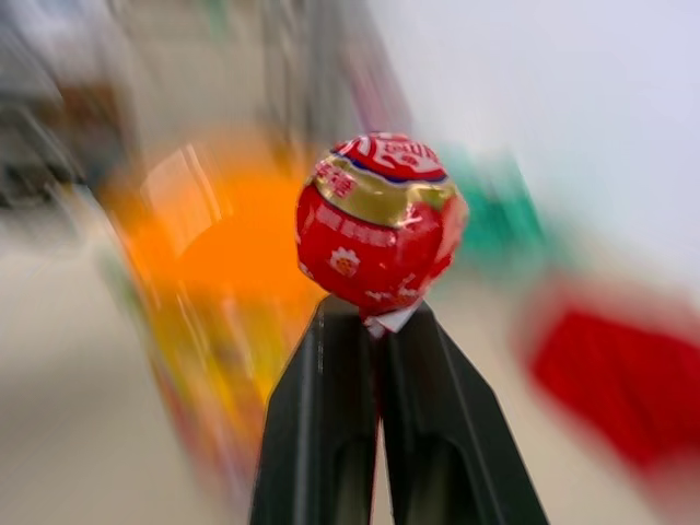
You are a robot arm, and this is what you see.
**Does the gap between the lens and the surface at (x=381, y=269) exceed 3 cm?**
yes

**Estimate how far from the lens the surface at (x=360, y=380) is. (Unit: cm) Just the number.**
6.2

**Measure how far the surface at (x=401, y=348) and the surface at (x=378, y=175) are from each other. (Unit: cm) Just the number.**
2.7

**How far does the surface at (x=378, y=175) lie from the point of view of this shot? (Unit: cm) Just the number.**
6.5

